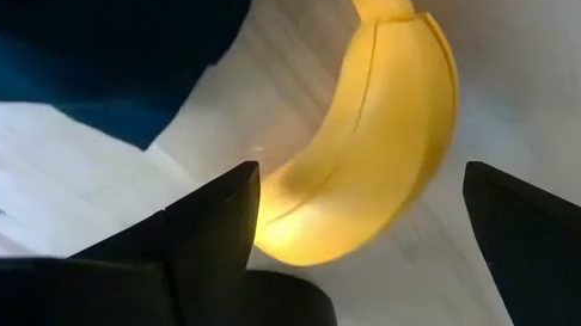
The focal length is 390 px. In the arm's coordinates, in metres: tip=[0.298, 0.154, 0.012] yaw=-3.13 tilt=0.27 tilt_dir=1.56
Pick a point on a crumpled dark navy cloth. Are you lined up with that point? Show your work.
Crumpled dark navy cloth: at (81, 4)
Where the gripper would land: (370, 182)
Error right in the image ~ -0.051 m
Error up in the image ~ 0.059 m
Image right, in the arm's axes = (cos(yaw), sin(yaw)) = (cos(-3.13), sin(-3.13)) = (-1.000, -0.012)
Image up, in the arm's axes = (-sin(yaw), cos(yaw)) = (0.012, -1.000)
Move = error right * image right + error up * image up = -0.051 * (-1.000, -0.012) + 0.059 * (0.012, -1.000) = (0.052, -0.058) m
Target = tip + move = (0.298, 0.154) + (0.052, -0.058) = (0.350, 0.096) m
Distance to move = sqrt(0.052**2 + (-0.058)**2) = 0.078 m
Lined up (within 0.02 m)? 0.078 >= 0.02, so no
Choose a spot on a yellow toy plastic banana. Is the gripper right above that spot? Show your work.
Yellow toy plastic banana: at (367, 135)
Where the gripper would land: (370, 182)
Error right in the image ~ -0.002 m
Error up in the image ~ 0.022 m
Image right, in the arm's axes = (cos(yaw), sin(yaw)) = (cos(-3.13), sin(-3.13)) = (-1.000, -0.012)
Image up, in the arm's axes = (-sin(yaw), cos(yaw)) = (0.012, -1.000)
Move = error right * image right + error up * image up = -0.002 * (-1.000, -0.012) + 0.022 * (0.012, -1.000) = (0.002, -0.022) m
Target = tip + move = (0.298, 0.154) + (0.002, -0.022) = (0.300, 0.132) m
Distance to move = sqrt(0.002**2 + (-0.022)**2) = 0.022 m
Lined up (within 0.02 m)? 0.022 >= 0.02, so no
